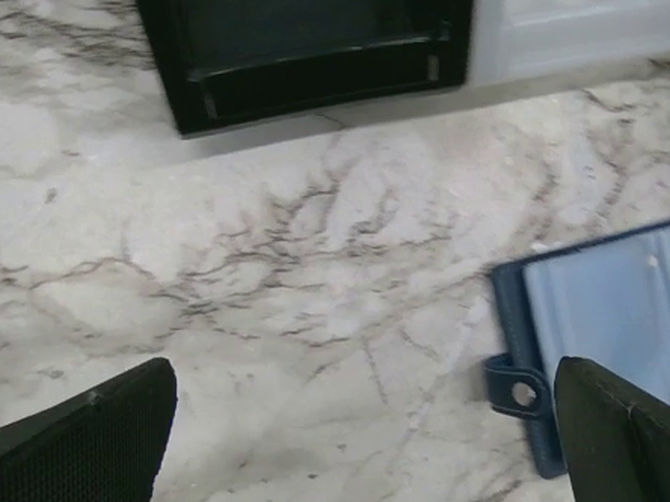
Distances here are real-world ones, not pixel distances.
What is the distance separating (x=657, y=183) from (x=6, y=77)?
0.296 meters

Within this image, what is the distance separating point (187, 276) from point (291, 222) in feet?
0.166

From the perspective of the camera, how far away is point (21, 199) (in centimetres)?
28.6

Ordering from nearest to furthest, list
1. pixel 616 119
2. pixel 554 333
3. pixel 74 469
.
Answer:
1. pixel 74 469
2. pixel 554 333
3. pixel 616 119

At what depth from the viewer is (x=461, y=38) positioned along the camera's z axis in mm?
257

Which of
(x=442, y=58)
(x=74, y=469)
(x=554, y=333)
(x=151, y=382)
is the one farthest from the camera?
(x=554, y=333)

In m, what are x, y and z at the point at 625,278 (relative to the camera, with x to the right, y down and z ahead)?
(0.136, 0.013, 0.295)

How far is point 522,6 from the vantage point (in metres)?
0.306

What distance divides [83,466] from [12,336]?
7.84 inches

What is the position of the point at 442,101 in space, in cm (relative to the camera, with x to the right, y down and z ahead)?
(5.0, -6.8, 30.3)

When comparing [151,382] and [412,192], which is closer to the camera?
[151,382]

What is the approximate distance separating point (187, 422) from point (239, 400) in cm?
2.4

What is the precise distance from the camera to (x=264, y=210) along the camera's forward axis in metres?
0.294

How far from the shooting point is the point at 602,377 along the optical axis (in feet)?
0.393

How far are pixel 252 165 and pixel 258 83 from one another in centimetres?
4.8

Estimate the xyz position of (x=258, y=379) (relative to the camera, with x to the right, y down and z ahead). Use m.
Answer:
(-0.033, 0.056, 0.288)

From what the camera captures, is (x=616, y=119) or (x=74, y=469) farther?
(x=616, y=119)

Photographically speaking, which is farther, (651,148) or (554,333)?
(651,148)

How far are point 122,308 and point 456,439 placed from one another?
0.158 metres

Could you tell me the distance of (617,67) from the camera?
0.311m

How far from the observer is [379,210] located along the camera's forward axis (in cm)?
29.7

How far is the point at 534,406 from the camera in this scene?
282 millimetres

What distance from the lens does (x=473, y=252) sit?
0.299 m
